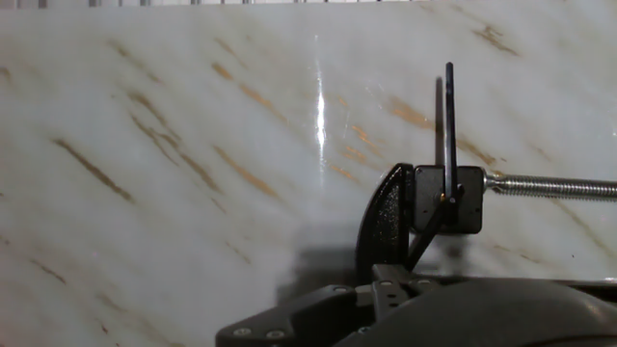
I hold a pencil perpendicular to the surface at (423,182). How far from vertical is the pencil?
6 deg
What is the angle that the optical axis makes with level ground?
89 deg
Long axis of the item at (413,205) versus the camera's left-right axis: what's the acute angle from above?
62 deg
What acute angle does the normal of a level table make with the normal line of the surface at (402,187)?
32 deg
